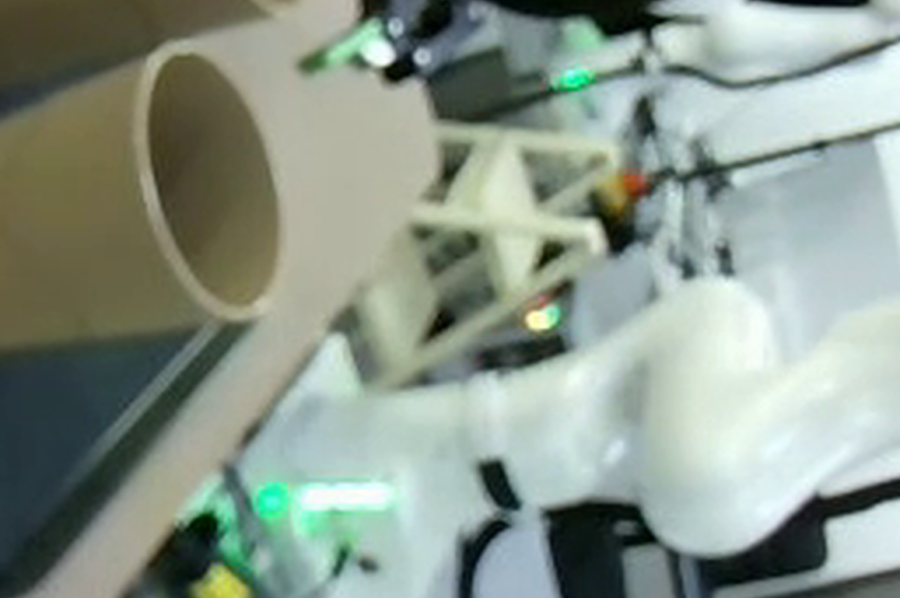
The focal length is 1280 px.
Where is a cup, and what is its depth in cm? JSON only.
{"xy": [99, 215], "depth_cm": 35.5}
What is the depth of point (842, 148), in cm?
250.3
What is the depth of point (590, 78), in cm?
228.1
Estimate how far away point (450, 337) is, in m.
2.31
